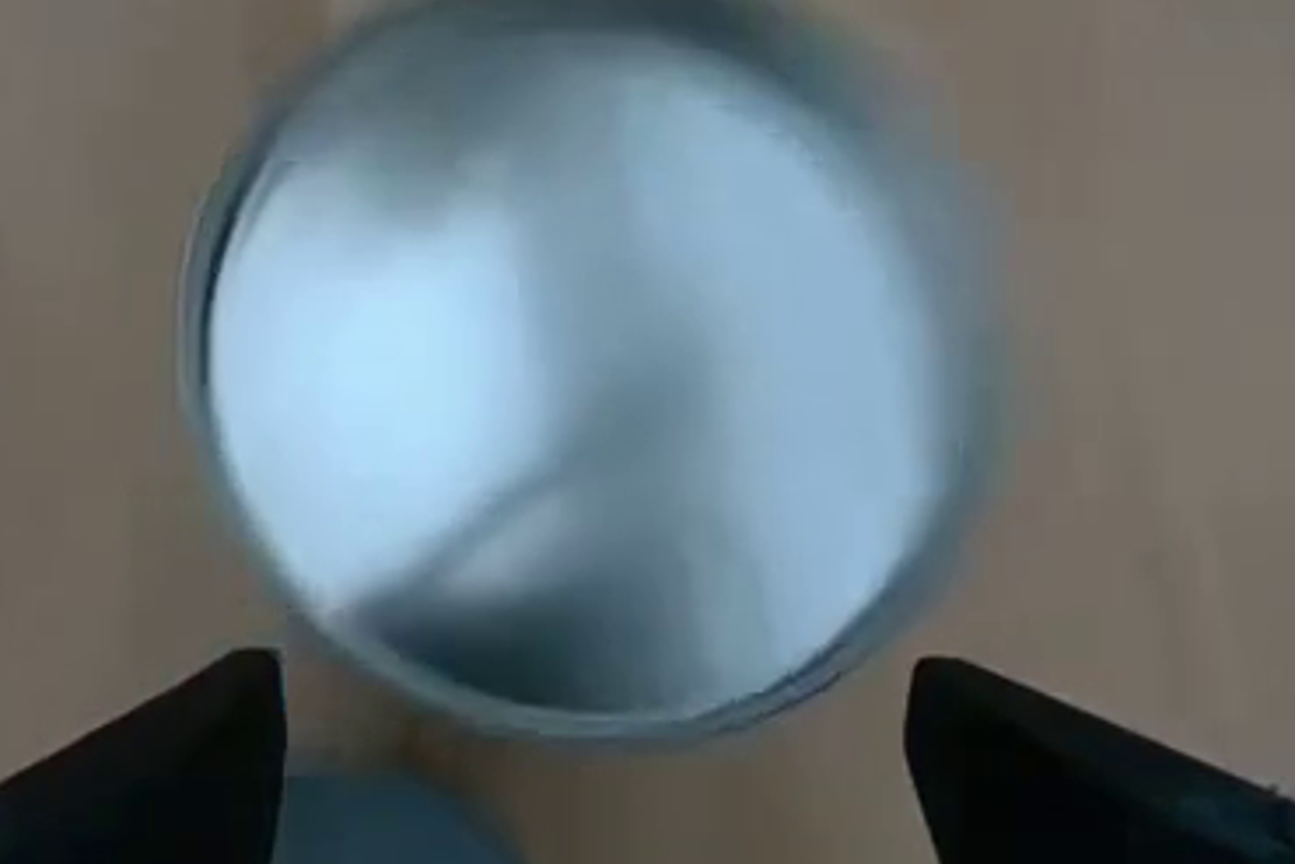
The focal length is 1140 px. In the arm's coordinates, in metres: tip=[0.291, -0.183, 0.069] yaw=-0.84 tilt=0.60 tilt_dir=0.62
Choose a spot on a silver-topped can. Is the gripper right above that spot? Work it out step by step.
Silver-topped can: at (582, 407)
Going straight down, the gripper lands at: (623, 719)
Offset right in the image ≈ -0.005 m
Offset up in the image ≈ 0.026 m
Image right, in the arm's axes = (cos(yaw), sin(yaw)) = (cos(-0.84), sin(-0.84)) = (0.667, -0.745)
Image up, in the arm's axes = (-sin(yaw), cos(yaw)) = (0.745, 0.667)
Move = offset right * image right + offset up * image up = -0.005 * (0.667, -0.745) + 0.026 * (0.745, 0.667) = (0.016, 0.021) m
New position = tip + move = (0.291, -0.183) + (0.016, 0.021) = (0.307, -0.162) m
Length of the move = sqrt(0.016^2 + 0.021^2) = 0.026 m
Lined up (within 0.02 m)? 0.026 >= 0.02, so no
